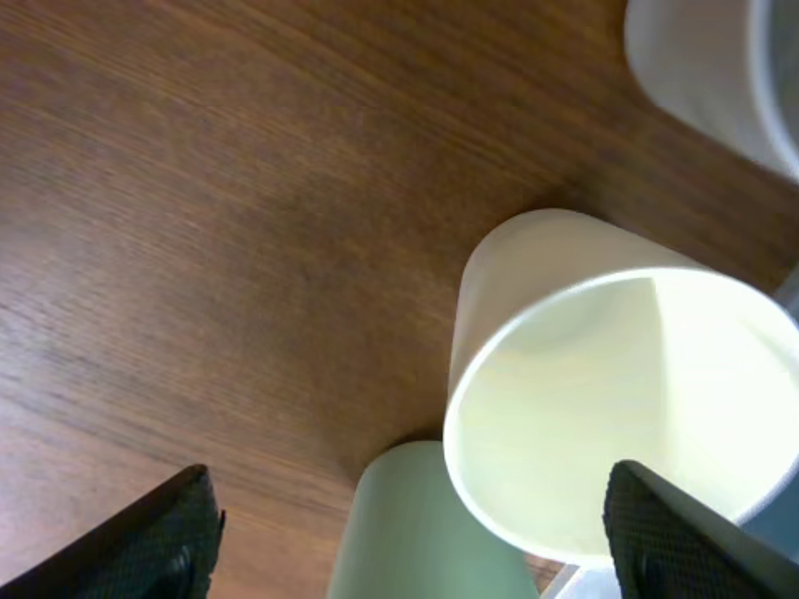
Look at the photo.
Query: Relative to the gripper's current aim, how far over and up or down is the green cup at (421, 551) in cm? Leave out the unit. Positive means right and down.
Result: [0.2, 6.7]
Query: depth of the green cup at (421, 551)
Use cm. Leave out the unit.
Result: 16.3
